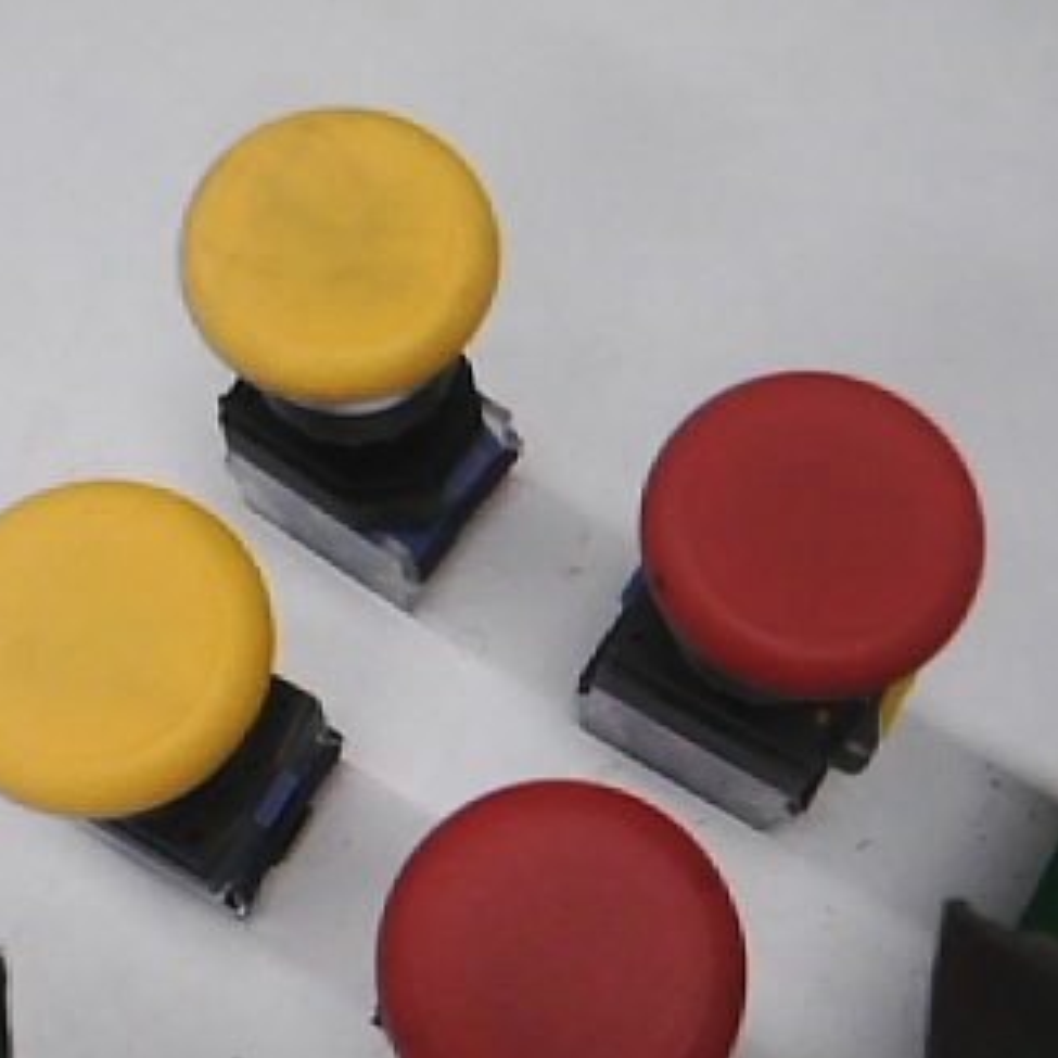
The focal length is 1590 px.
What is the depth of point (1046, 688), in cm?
24.8
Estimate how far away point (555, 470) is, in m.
0.26
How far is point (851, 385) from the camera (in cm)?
18.1
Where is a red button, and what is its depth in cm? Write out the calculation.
Pixel: (564, 958)
Opposite edges: (379, 971), (743, 971)
Apparent size = 743 - 379 = 364 px
Real size: about 3.7 cm
Depth = focal length * real size / apparent size = 1590 * 3.7 / 364 = 16.2 cm
